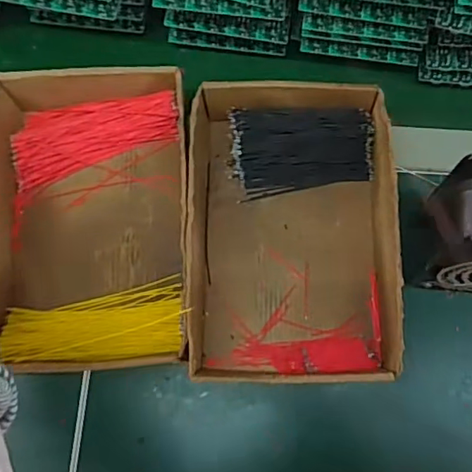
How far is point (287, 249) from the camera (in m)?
0.378
